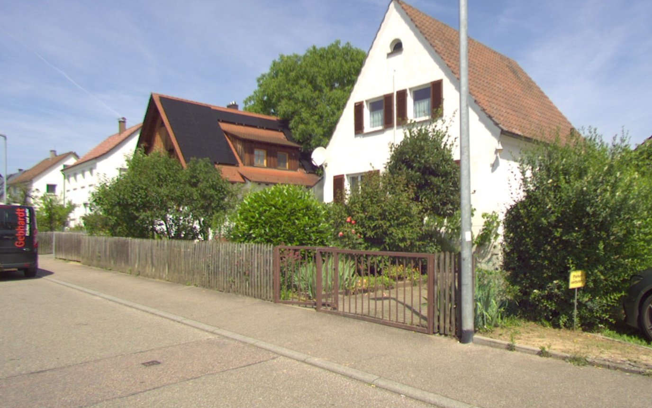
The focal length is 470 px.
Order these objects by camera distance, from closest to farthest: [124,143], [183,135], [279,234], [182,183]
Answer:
[279,234]
[182,183]
[183,135]
[124,143]

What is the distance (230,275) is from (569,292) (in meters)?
7.10

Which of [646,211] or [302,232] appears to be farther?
[302,232]

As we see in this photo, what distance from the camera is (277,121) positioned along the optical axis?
1451 inches

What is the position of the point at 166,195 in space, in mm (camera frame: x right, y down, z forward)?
(-4818, -236, 14887)

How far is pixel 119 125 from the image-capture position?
161 feet

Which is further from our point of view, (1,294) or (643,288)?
(1,294)

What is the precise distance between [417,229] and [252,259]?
3.89 m

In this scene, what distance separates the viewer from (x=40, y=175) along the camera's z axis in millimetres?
60063

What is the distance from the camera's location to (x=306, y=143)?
3493 cm

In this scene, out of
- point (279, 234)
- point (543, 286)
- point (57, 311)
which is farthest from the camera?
point (279, 234)

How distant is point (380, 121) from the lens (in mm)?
17674

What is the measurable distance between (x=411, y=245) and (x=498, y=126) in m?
5.33

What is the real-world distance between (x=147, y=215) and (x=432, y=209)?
28.3 feet

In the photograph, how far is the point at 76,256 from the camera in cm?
1783

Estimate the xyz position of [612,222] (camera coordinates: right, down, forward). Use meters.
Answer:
(3.32, 0.20, 5.21)

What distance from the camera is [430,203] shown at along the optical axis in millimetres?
11593

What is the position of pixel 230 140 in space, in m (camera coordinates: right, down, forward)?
(-6.19, -4.05, 31.91)

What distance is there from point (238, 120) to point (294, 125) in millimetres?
4494

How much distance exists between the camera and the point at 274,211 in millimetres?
9974

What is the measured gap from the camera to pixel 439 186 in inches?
462

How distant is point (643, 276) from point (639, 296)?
0.96 feet

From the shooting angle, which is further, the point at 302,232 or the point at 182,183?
the point at 182,183
